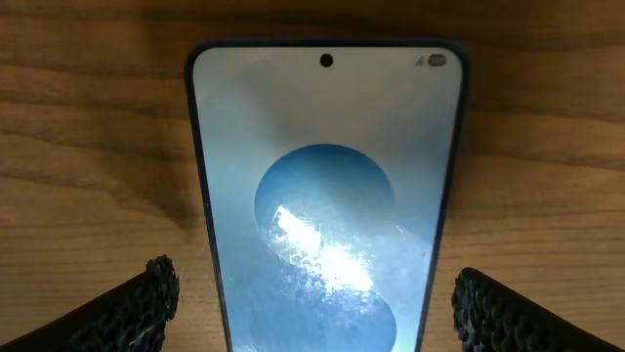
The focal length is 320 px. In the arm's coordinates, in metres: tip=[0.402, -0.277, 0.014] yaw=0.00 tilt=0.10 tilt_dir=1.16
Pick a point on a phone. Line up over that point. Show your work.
Phone: pixel (326, 116)
Spot straight below the gripper: (310, 261)
Error right in the image ≈ 0.005 m
Error up in the image ≈ 0.049 m
Image right, in the arm's axes = (cos(yaw), sin(yaw)) = (cos(0.00), sin(0.00)) = (1.000, 0.000)
Image up, in the arm's axes = (-sin(yaw), cos(yaw)) = (0.000, 1.000)
Move = error right × image right + error up × image up = 0.005 × (1.000, 0.000) + 0.049 × (0.000, 1.000) = (0.005, 0.049) m
Target = tip + move = (0.402, -0.277) + (0.005, 0.049) = (0.407, -0.228) m
Length of the move = √(0.005² + 0.049²) = 0.049 m
Lined up already (within 0.02 m)? 0.049 ≥ 0.02, so no
